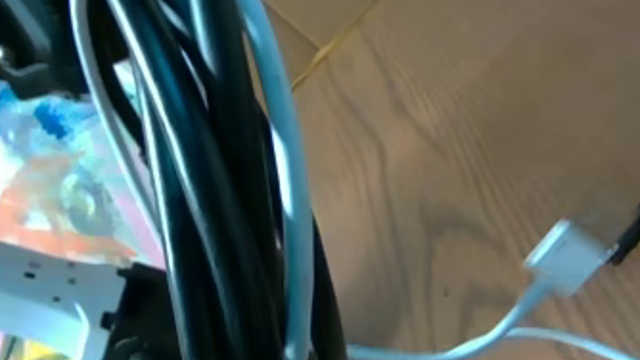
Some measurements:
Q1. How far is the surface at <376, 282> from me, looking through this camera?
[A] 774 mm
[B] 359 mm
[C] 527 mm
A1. [C]

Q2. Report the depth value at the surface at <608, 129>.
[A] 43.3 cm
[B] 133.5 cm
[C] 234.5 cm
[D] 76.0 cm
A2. [A]

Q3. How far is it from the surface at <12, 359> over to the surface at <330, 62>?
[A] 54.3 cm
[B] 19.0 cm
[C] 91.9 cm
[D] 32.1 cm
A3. [C]

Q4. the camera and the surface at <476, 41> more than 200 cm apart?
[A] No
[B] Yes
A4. [A]

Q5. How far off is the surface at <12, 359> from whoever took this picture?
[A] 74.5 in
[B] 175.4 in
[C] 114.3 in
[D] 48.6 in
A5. [D]

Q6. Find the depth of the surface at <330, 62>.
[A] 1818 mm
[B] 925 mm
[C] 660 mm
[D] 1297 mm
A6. [B]

